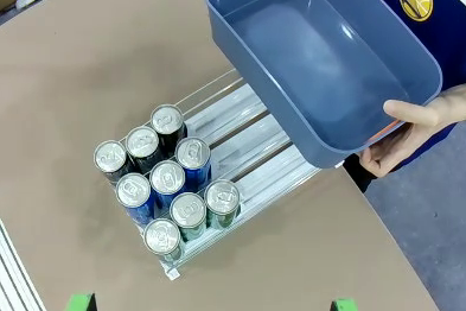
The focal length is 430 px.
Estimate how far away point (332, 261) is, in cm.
72.2
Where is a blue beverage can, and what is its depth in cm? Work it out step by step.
Position in the image: (167, 175)
Edge pixels: (162, 161), (174, 197)
Size in pixels = sqrt((174 - 162)**2 + (197 - 161)**2) = 38 px
Physical size ~ 5.6 cm
Depth = focal length * physical size / size in pixels = 430 * 5.6 / 38 = 63.4 cm
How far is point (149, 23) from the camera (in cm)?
85.7
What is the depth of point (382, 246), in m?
0.728
